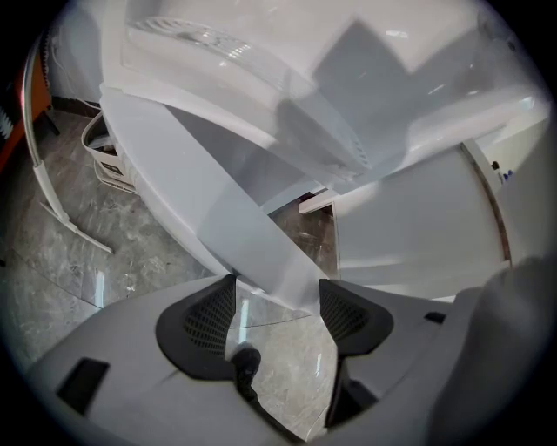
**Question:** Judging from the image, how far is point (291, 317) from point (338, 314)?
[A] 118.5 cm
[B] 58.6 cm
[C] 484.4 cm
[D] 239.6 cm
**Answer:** [B]

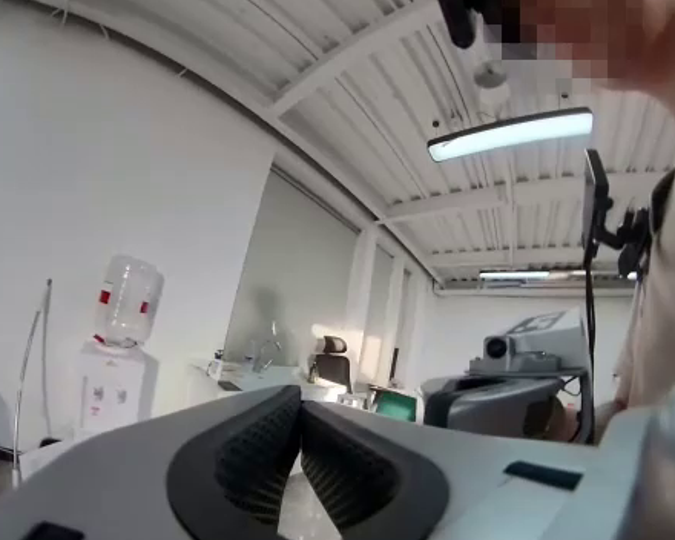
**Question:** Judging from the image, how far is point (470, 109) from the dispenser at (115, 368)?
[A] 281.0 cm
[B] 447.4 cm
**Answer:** [A]

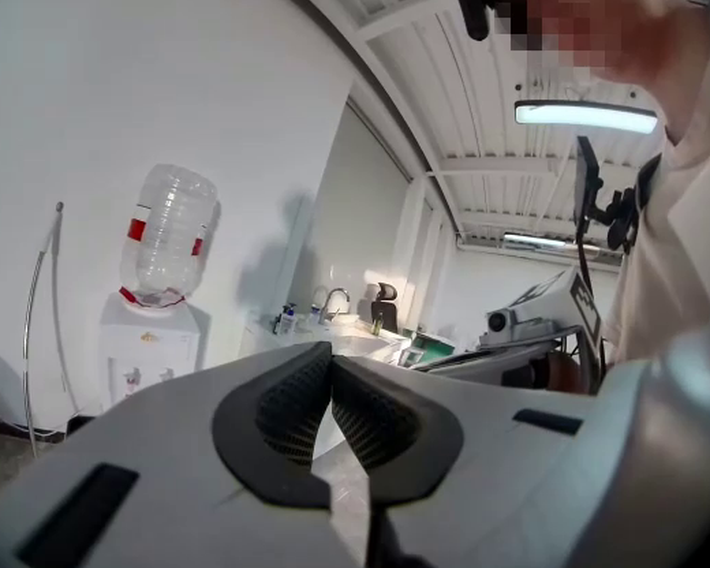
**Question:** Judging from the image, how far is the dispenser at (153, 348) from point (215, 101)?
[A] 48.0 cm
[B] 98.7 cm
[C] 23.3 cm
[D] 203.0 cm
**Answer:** [B]

